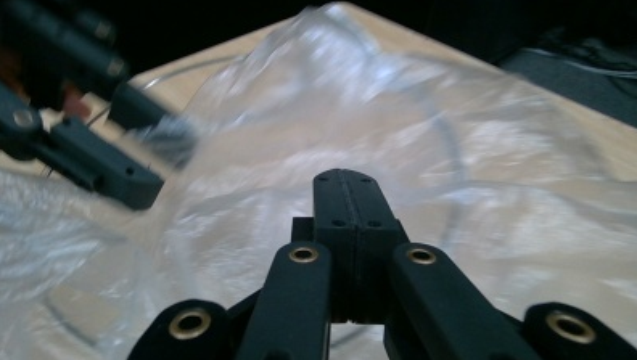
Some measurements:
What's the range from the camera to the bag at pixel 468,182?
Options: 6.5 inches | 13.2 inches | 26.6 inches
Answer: 13.2 inches
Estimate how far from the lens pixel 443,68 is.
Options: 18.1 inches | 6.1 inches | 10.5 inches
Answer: 18.1 inches
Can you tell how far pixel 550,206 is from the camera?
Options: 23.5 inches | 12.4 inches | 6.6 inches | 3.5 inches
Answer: 12.4 inches
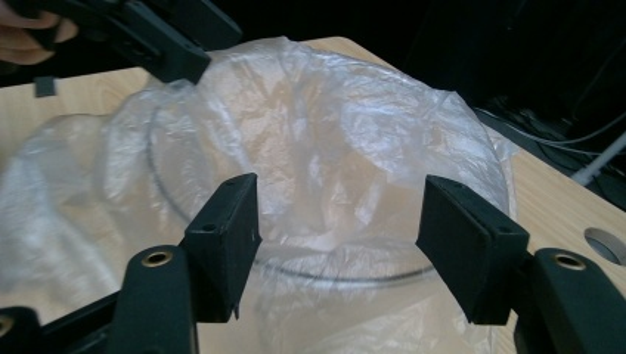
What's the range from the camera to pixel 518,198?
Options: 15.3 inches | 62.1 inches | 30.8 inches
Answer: 15.3 inches
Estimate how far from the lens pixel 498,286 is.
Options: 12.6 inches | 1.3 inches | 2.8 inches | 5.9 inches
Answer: 2.8 inches
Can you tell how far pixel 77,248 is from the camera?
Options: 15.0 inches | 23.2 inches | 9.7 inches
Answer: 9.7 inches
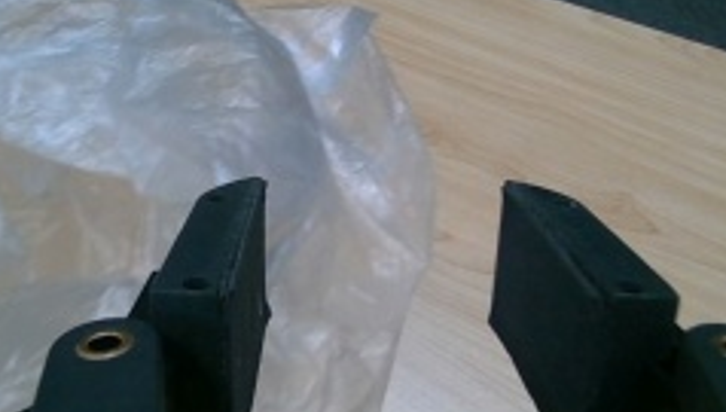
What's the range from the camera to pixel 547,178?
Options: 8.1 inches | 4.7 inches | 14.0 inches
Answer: 14.0 inches
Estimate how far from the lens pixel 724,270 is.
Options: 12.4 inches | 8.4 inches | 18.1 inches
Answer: 12.4 inches
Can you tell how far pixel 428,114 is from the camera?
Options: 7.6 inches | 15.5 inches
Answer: 15.5 inches
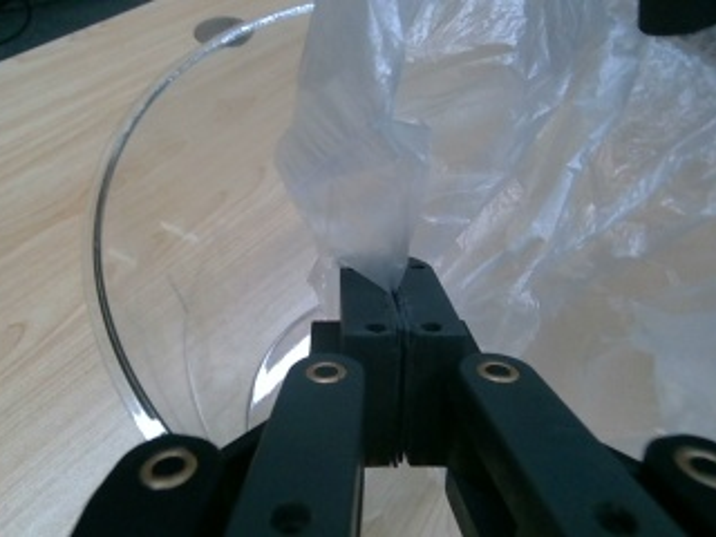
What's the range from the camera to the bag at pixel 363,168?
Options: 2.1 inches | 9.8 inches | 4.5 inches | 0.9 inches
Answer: 4.5 inches
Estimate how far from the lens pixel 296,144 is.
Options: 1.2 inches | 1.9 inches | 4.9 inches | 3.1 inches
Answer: 4.9 inches
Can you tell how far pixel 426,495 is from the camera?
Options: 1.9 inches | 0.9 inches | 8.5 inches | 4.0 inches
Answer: 8.5 inches
